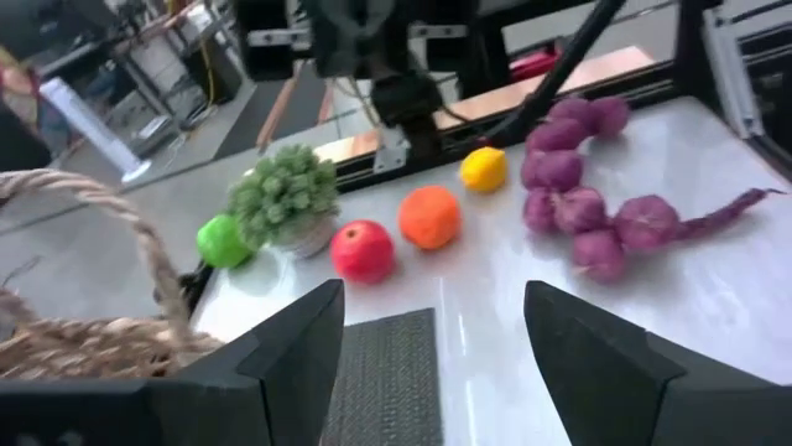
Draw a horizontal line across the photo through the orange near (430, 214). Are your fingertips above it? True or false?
false
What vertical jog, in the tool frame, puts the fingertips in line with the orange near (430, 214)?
3.5 in down
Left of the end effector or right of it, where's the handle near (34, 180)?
left
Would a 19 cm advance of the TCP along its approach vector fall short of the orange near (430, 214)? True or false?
true
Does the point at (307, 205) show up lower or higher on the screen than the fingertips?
higher
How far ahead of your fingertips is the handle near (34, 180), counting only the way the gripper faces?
3.8 in
